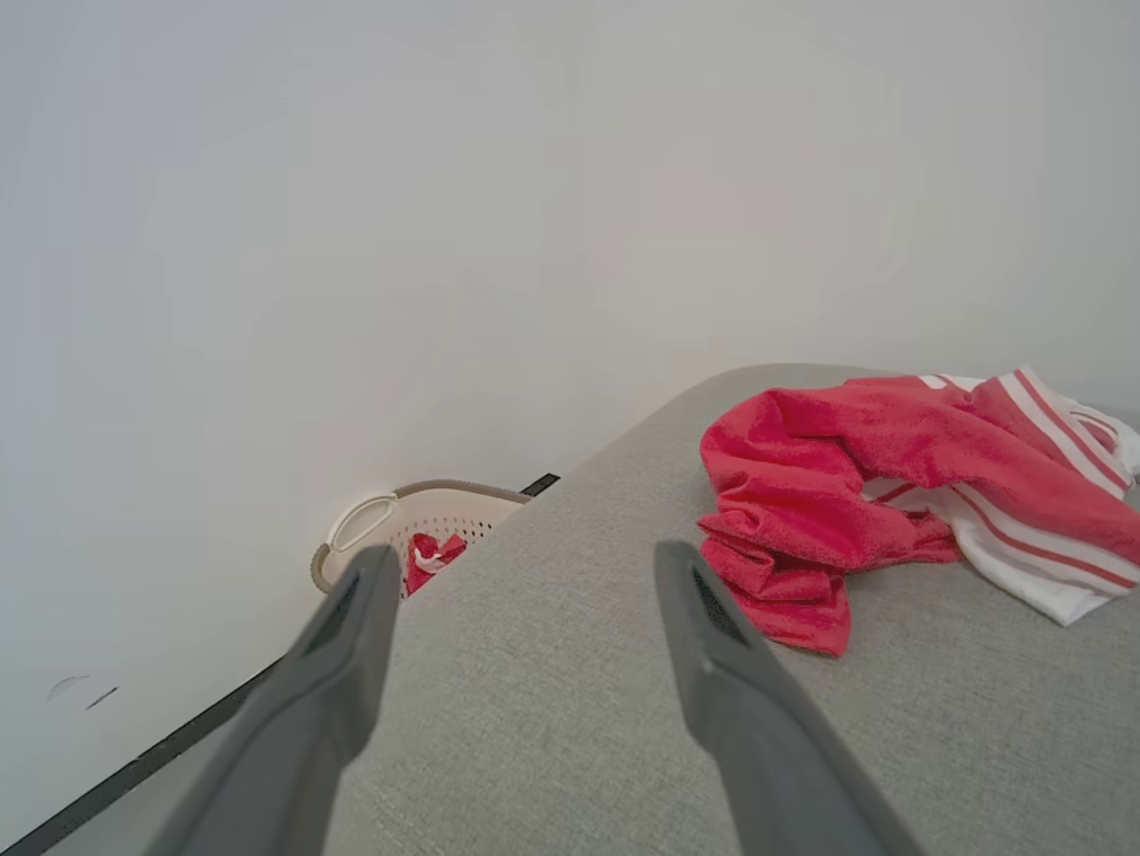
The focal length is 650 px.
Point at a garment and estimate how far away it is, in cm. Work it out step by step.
Position in the image: (882, 470)
Endpoints: (707, 533), (1136, 484)
Size in pixels = sqrt((1136 - 707)^2 + (533 - 484)^2) = 432 px
Real size: about 19.6 cm
Distance from the camera = focal length * real size / size in pixels = 650 * 19.6 / 432 = 29.5 cm
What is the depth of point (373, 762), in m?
0.267
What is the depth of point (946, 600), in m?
0.268
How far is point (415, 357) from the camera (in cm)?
81.2
